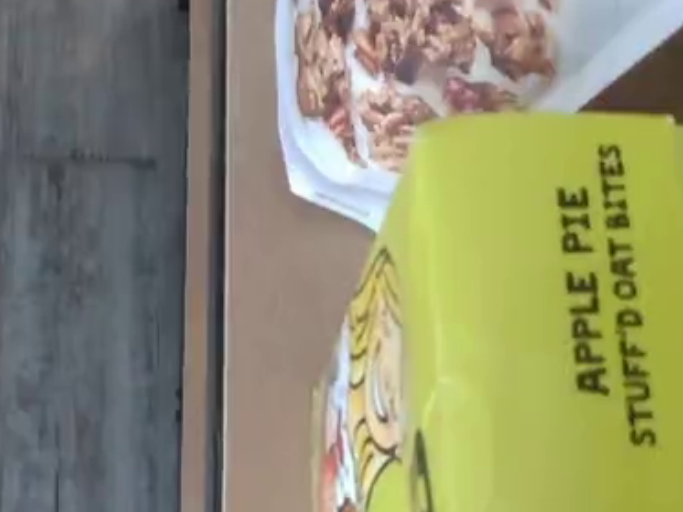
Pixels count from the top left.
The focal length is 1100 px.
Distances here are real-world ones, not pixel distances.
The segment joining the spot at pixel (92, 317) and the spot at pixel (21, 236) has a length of 10 cm.
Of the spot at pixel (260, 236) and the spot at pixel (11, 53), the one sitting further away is the spot at pixel (11, 53).
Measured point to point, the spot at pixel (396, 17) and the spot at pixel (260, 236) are 8 cm apart.
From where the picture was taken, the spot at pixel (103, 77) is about 112 cm away.
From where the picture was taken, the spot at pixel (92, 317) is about 103 cm away.
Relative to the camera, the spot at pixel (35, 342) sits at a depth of 101 cm.
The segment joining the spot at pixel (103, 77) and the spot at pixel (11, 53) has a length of 9 cm.
